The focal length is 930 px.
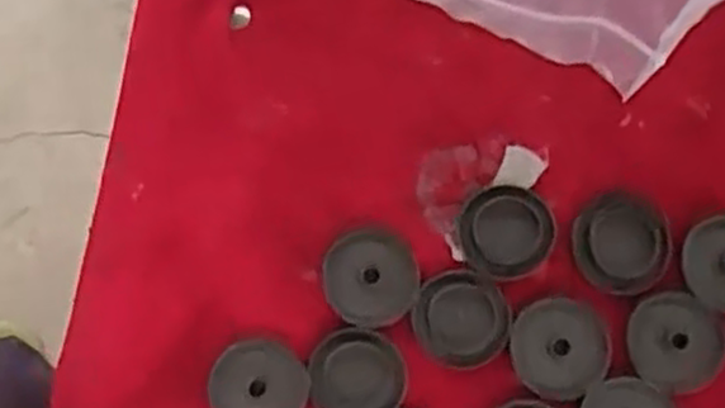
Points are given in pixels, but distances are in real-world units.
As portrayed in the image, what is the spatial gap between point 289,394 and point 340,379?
0.059 ft

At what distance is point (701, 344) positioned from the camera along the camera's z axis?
0.325 metres

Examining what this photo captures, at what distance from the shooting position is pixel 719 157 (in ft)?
1.143

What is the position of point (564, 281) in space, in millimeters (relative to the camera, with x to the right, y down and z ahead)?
(69, 27, 326)

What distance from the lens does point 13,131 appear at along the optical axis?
3.485 feet

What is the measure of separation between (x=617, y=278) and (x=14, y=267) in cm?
86.6

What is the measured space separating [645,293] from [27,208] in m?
0.863

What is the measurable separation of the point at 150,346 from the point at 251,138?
8.1cm

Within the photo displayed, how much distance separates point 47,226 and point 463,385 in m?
0.825

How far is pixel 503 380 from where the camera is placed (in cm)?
31.9

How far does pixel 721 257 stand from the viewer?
33.1cm

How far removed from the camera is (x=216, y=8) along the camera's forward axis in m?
0.342

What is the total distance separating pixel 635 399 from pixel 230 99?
17.4 centimetres

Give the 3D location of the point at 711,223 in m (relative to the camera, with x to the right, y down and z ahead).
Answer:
(0.121, 0.007, 0.333)

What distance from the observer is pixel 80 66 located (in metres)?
1.058

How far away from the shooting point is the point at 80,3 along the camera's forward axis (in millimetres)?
1074

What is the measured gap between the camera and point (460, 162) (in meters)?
0.340

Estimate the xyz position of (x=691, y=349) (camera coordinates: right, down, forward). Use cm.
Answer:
(11.1, 4.9, 32.4)
